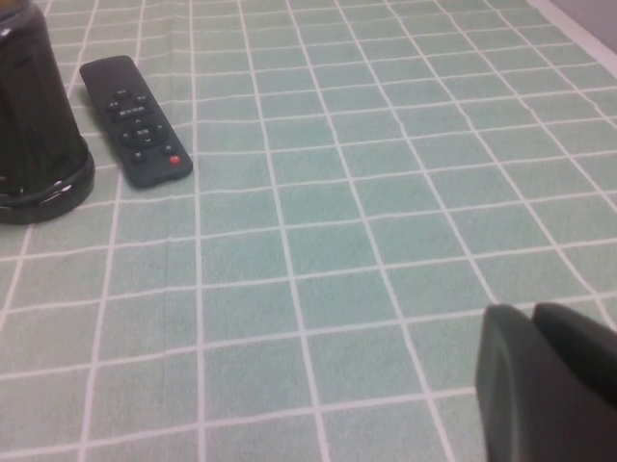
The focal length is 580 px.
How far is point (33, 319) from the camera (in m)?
0.297
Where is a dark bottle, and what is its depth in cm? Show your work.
Position in the image: (45, 159)
Edge pixels: (47, 29), (47, 218)
Apparent size = 218 − 29 = 189 px
True size ≈ 10.7 cm
Distance = focal length × true size ÷ apparent size = 580 × 10.7 ÷ 189 = 32.8 cm
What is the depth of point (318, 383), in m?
0.269
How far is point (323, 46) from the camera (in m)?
0.531
